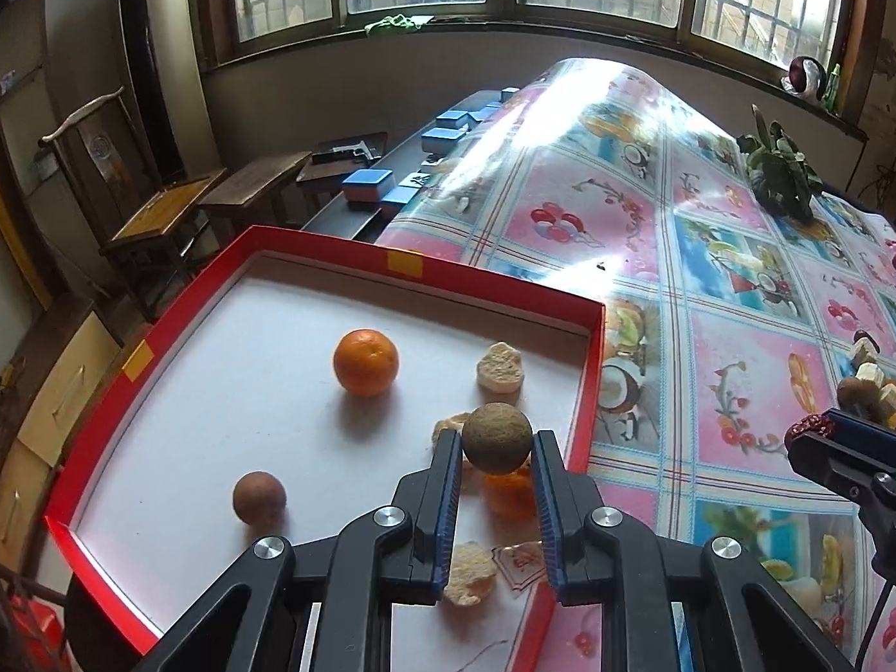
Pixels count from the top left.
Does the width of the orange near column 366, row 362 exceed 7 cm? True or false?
False.
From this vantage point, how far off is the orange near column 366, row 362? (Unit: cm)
18.1 cm.
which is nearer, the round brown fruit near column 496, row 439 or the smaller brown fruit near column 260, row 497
The round brown fruit.
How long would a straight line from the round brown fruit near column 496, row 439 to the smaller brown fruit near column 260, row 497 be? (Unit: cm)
11.0 cm.
